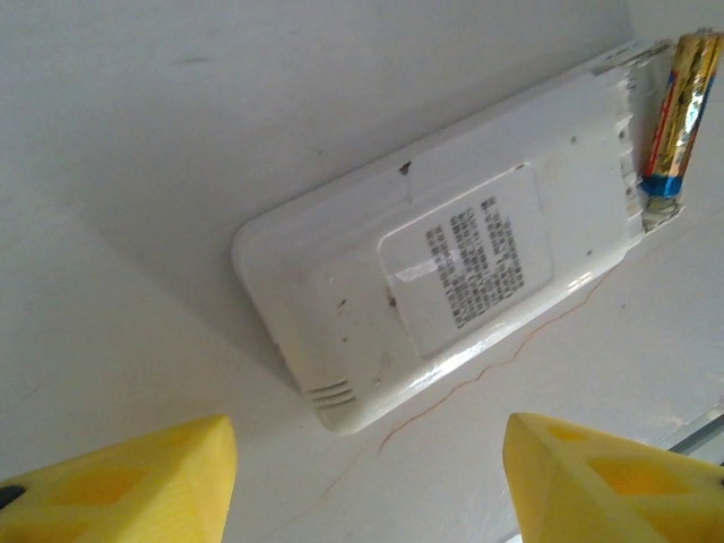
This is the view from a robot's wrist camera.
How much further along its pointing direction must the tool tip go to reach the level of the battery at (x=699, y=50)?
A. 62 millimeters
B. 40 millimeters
A.
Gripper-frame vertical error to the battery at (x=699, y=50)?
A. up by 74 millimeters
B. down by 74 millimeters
A.
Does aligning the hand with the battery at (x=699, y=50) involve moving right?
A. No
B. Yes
B.
